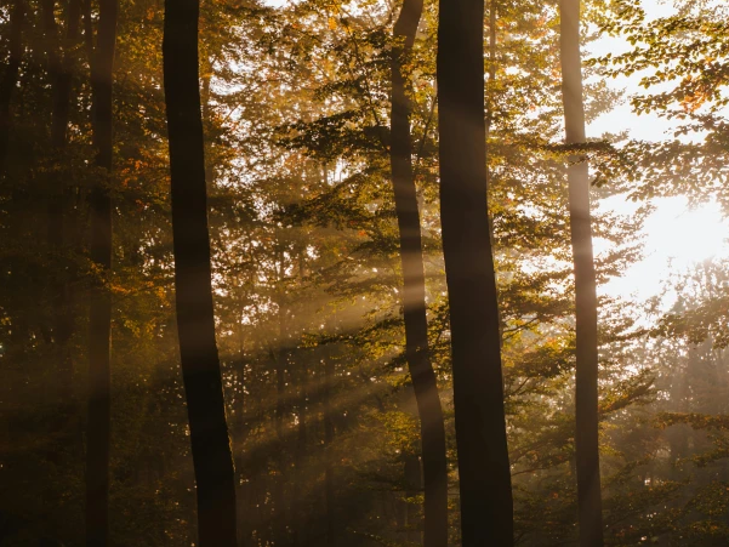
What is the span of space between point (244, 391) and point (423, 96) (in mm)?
18025

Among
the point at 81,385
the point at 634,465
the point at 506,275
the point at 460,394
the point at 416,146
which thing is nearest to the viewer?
the point at 460,394

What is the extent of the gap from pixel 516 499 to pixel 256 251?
860 cm

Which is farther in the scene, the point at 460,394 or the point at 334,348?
the point at 334,348

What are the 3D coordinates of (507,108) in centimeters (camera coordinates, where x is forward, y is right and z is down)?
(1212, 227, -261)

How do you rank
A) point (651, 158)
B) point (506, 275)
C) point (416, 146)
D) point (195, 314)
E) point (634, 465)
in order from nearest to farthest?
point (195, 314)
point (651, 158)
point (416, 146)
point (634, 465)
point (506, 275)

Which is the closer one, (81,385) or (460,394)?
(460,394)

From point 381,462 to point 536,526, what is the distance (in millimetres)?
8655

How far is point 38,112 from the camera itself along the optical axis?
52.2 ft

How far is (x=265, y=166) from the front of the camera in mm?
19120

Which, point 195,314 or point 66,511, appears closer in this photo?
point 195,314

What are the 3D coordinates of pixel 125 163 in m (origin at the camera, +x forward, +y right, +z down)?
(13.54, -4.26, -1.96)

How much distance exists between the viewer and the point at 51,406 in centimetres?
1483

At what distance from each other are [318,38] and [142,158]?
16.8 feet

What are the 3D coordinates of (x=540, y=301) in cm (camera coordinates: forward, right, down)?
(1347, 311, 49)

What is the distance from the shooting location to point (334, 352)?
1017 inches

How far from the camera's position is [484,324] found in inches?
229

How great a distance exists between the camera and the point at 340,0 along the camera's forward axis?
1145 cm

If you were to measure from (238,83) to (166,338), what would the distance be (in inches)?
270

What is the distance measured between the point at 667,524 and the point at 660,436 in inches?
794

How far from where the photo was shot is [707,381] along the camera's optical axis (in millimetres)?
37415

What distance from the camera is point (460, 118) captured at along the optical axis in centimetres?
604

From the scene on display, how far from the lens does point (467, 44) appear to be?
20.0 feet
